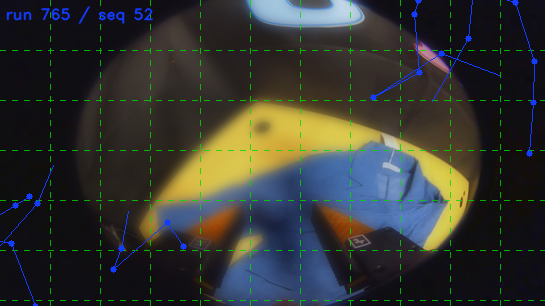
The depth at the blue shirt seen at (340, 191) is 0.25 meters.
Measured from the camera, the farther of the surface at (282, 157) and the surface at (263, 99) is the surface at (263, 99).
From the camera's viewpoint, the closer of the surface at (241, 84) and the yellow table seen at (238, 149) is the yellow table seen at (238, 149).
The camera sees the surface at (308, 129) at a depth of 0.39 meters.
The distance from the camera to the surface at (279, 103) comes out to 0.50 meters.
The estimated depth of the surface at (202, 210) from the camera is 0.26 meters.
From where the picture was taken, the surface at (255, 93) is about 0.51 meters away.
